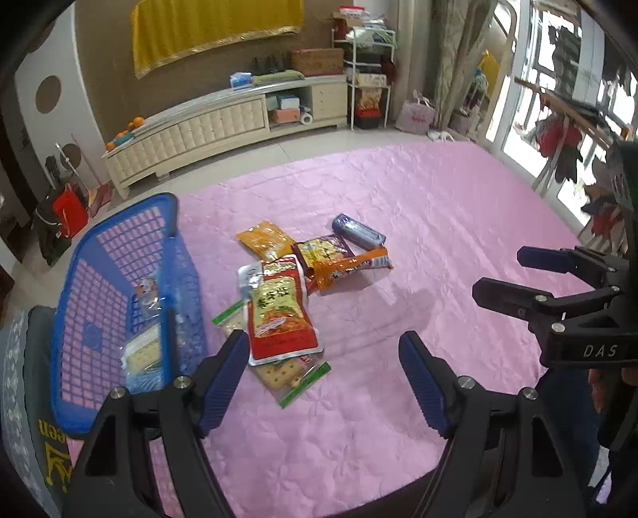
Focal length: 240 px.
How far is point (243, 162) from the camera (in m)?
1.317
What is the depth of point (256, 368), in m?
0.227
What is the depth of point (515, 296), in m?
0.094
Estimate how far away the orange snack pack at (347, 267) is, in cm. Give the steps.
Actual span ≈ 9.8 cm
Endpoints: (315, 278), (387, 254)
Span in pixels = √((387 − 315)² + (278 − 254)²) = 76 px
Distance from the camera = focal length × actual span ÷ span in pixels = 240 × 9.8 ÷ 76 = 30.9 cm
